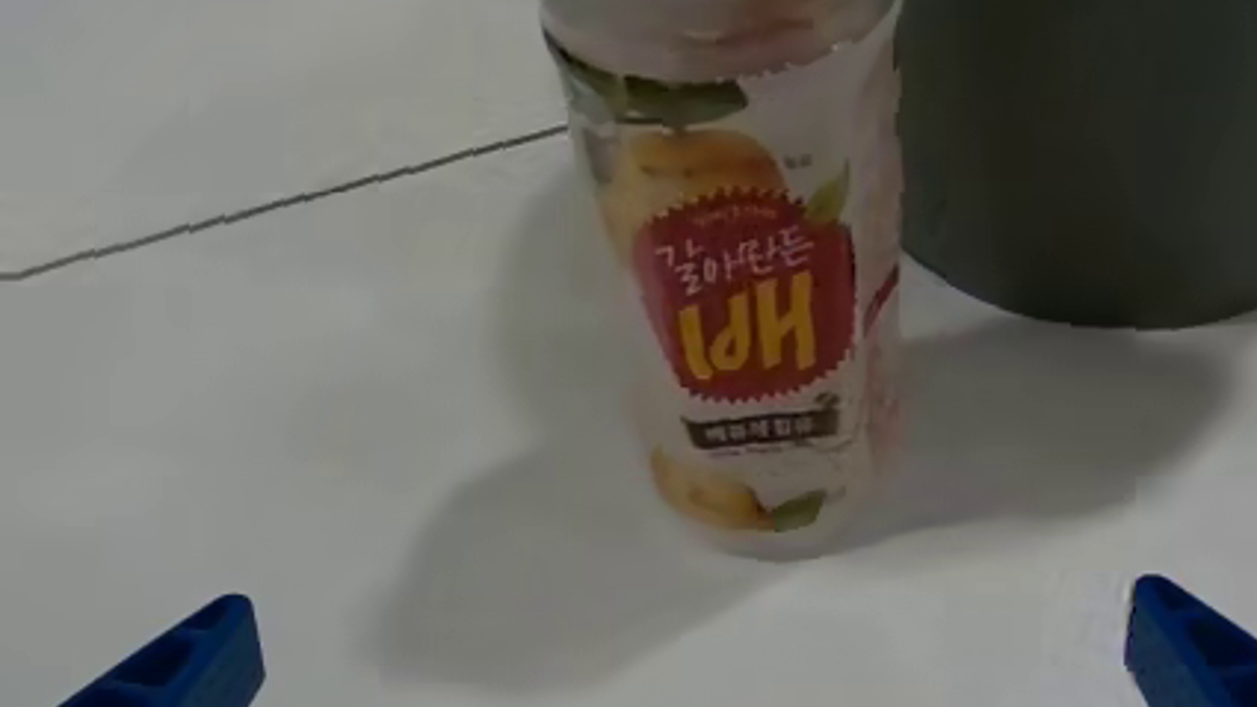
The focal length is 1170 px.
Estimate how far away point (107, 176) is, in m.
0.451
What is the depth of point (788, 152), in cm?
21.1
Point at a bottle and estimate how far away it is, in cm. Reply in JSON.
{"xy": [723, 7], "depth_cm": 19.5}
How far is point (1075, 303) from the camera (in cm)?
33.3
